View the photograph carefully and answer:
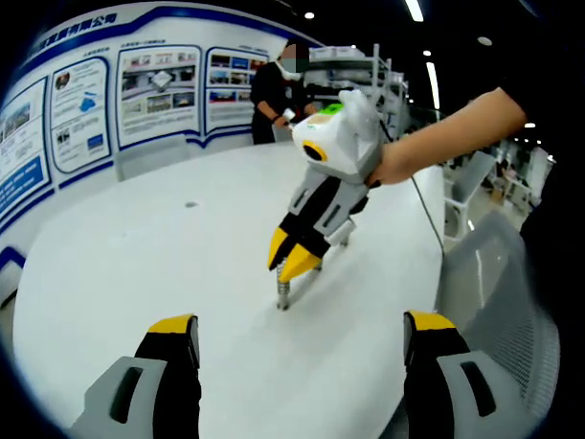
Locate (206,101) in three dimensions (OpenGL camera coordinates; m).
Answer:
(-0.980, 1.337, -1.867)

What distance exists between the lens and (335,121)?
15.6 cm

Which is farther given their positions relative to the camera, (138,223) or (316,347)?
(138,223)

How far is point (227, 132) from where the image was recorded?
7.455 feet

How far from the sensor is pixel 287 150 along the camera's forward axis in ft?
3.840

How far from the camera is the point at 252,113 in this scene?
241.6cm

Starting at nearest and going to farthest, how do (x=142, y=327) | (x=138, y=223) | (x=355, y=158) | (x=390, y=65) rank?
(x=355, y=158) → (x=142, y=327) → (x=138, y=223) → (x=390, y=65)

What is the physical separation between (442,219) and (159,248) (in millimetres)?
757

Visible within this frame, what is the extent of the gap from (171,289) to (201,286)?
5.2 centimetres

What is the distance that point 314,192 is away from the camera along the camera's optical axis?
0.225m

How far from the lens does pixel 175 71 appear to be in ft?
4.639

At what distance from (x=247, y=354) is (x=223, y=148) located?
251.5cm

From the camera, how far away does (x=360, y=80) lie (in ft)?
8.672

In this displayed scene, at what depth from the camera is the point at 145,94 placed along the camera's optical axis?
1297 mm

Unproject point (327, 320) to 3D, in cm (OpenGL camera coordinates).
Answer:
(4.7, -13.5, -24.5)

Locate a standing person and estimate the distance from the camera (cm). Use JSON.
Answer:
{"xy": [278, 87], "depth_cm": 127.2}

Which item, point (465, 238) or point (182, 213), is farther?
point (182, 213)

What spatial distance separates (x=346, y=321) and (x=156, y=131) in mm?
2230
